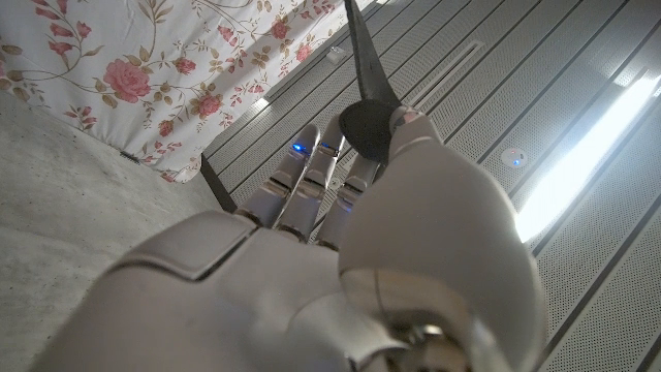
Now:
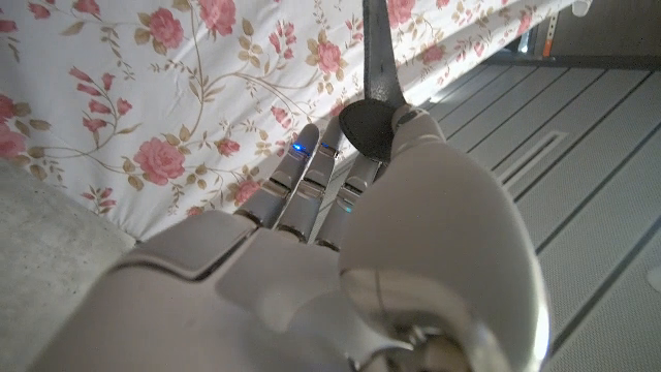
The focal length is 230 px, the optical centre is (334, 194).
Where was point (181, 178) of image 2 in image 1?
[149, 95]
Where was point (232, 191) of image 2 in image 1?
[195, 106]
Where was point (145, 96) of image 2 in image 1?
[100, 19]
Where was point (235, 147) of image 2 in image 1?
[192, 65]
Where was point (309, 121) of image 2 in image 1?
[253, 38]
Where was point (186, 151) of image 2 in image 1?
[148, 71]
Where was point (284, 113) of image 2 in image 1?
[230, 32]
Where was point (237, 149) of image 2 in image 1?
[193, 67]
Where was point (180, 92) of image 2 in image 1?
[132, 13]
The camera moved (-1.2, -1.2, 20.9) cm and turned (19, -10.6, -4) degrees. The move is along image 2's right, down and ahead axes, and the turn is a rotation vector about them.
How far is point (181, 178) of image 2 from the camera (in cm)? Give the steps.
Match in image 1: (149, 95)
Lens distortion: small, but non-square pixels can throw off triangulation
Estimated depth ≈ 47.7 cm
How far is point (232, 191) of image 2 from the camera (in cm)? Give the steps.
Match in image 1: (195, 106)
Lens distortion: small, but non-square pixels can throw off triangulation
Estimated depth ≈ 53.9 cm
